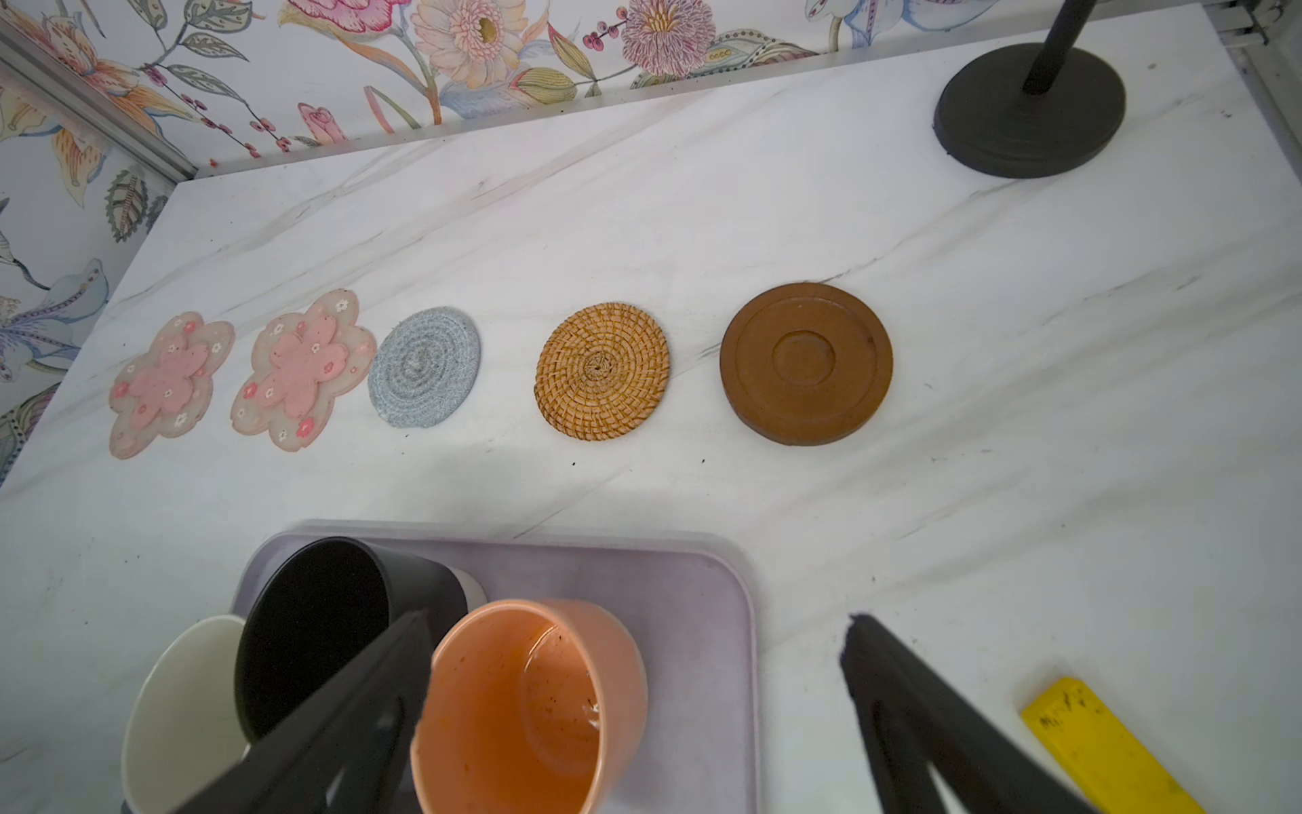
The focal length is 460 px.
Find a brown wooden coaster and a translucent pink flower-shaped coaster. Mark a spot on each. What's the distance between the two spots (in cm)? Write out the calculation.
Brown wooden coaster: pixel (807, 363), depth ≈ 30.6 cm
Translucent pink flower-shaped coaster: pixel (314, 351), depth ≈ 43.7 cm
Difference across the image ≈ 42.4 cm
Depth difference = 43.7 − 30.6 = 13.1 cm
Total distance = √(difference across the image² + depth difference²) = √(42.4² + 13.1²) = 44.4 cm
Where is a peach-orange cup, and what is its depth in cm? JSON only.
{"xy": [531, 727], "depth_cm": 26.2}
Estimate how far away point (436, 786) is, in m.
0.19
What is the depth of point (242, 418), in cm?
42.9
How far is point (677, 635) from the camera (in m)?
0.27
